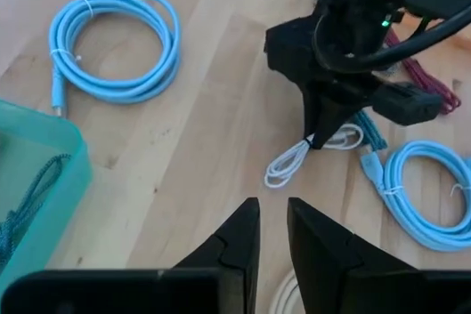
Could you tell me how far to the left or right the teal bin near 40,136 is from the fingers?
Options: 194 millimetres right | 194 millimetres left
194 millimetres left
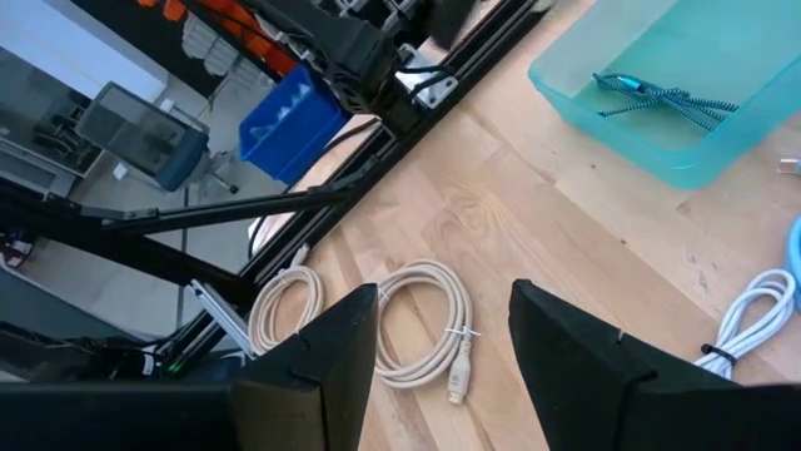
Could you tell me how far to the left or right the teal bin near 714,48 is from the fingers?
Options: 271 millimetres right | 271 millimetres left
271 millimetres right
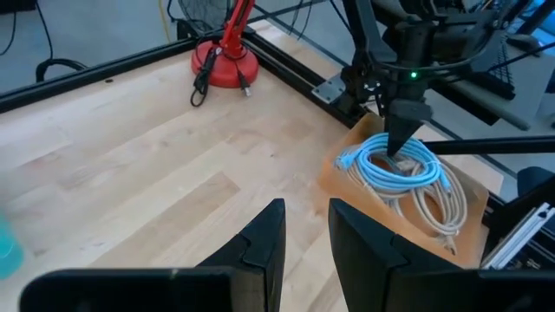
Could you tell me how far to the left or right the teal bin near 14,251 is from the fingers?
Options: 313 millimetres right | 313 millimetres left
313 millimetres left
